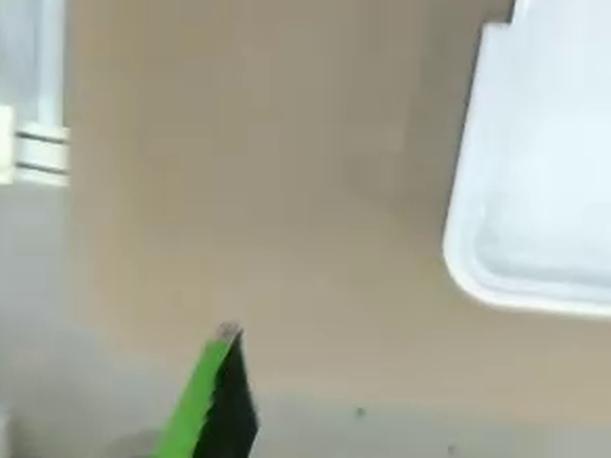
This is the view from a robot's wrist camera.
- Depth of pixel (264, 59) from the viewer? Give it in centimetres. Number only.
= 45.9
- Figure out whether pixel (86, 454) or pixel (256, 26) is nearer the camera.
= pixel (256, 26)
- Let me know the depth of pixel (178, 197). Give it in centimetres. Number only.
= 51.2
- Need the camera-distance difference: pixel (9, 26) minus pixel (80, 155). Give it in centimetres. Number only.
= 11.4
- Range to pixel (180, 105)? Give it in centimetres. Number only.
= 48.1
- Checking: how far is pixel (178, 197) from pixel (86, 454)? Give it in centimetres. Number only.
= 167.0
